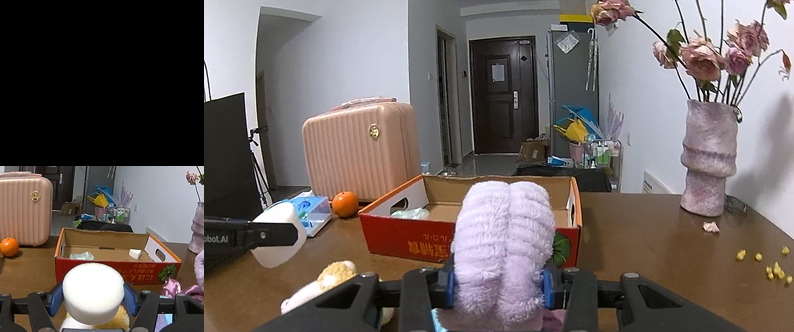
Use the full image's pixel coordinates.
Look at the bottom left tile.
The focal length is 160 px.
(1) depth from camera for the pink suitcase at (11,209)
Options: 119 centimetres | 195 centimetres | 45 centimetres | 73 centimetres
Solution: 45 centimetres
(2) Of the small white wedge at (135,253) and the pink satin scrunchie at (171,288), which sits deeper in the scene?
Options: the pink satin scrunchie | the small white wedge
Solution: the small white wedge
(3) Which one is more in the foreground, the white foam puff at (93,291) or the surface at (118,168)?
Options: the surface at (118,168) | the white foam puff at (93,291)
Solution: the white foam puff at (93,291)
(4) How much farther off is the surface at (113,191) than the surface at (53,239)?
Options: 234 centimetres | 362 centimetres
Solution: 234 centimetres
(5) How far apart are the white foam puff at (93,291) and the pink suitcase at (11,209) in real space, point to point?
Options: 46 centimetres | 24 centimetres
Solution: 46 centimetres
